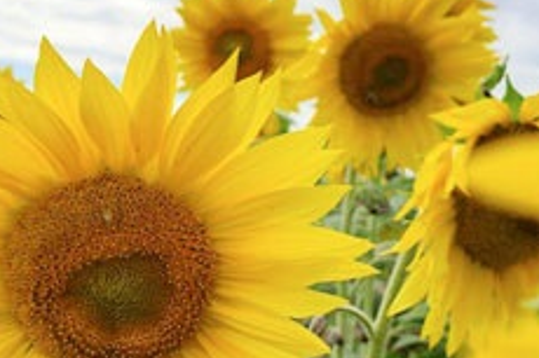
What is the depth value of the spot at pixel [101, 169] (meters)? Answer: 0.594 meters
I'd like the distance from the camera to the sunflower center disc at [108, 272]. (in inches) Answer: 23.5 inches
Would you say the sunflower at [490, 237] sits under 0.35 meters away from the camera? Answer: Nope
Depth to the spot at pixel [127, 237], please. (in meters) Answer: 0.606 meters
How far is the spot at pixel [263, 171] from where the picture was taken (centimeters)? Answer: 59.7 centimeters
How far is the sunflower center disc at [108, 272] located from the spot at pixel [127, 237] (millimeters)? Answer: 16 millimeters
